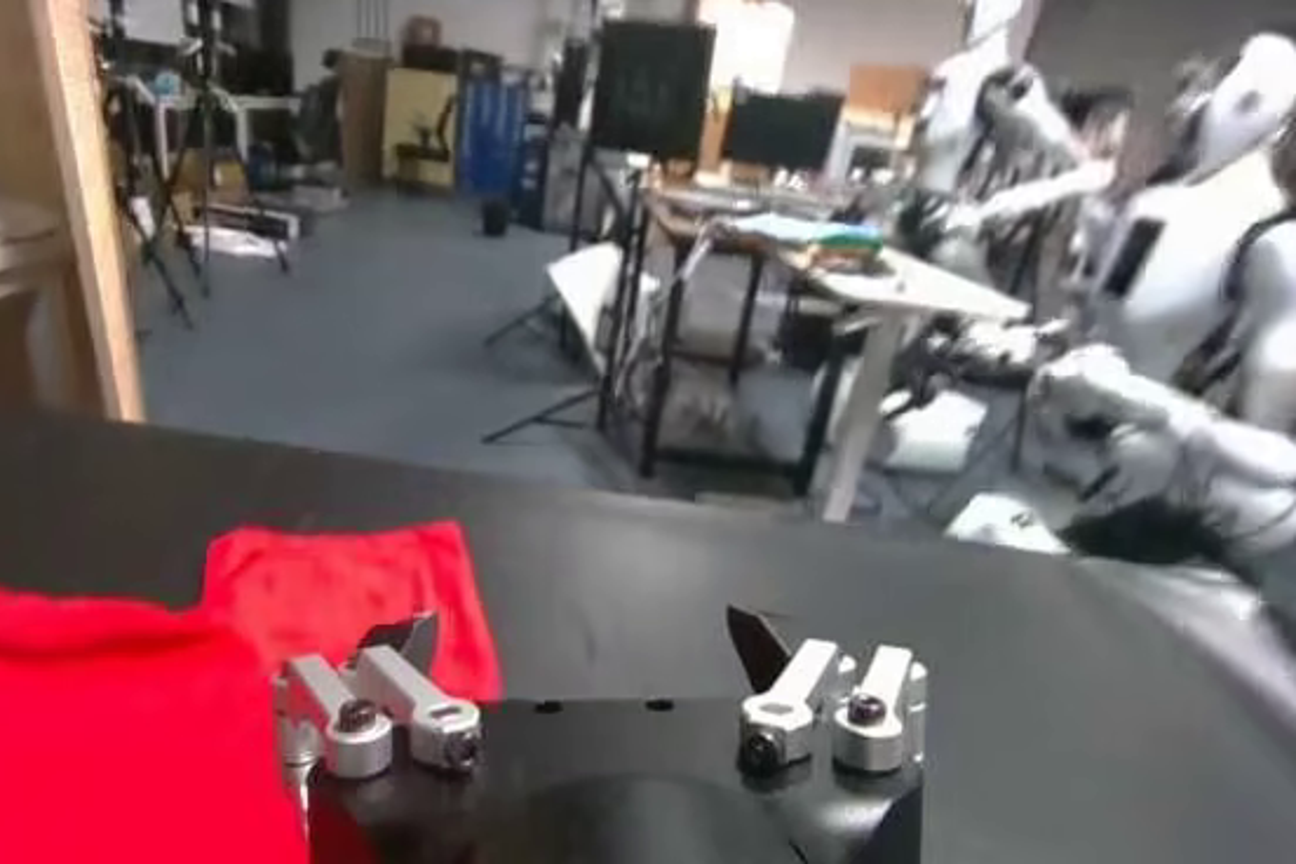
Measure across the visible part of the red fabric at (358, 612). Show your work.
Actual span ≈ 13.2 cm
Edge pixels: (212, 612), (482, 612)
Span in the image = 482 - 212 = 270 px
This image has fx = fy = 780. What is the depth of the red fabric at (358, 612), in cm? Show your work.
Depth = focal length × actual span / span in the image = 780 × 13.2 / 270 = 38.1 cm
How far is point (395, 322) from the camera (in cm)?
358.4
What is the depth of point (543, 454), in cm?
244.7
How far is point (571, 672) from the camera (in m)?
0.387
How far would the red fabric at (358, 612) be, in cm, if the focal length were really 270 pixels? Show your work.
Depth = focal length × actual span / span in the image = 270 × 13.2 / 270 = 13.2 cm
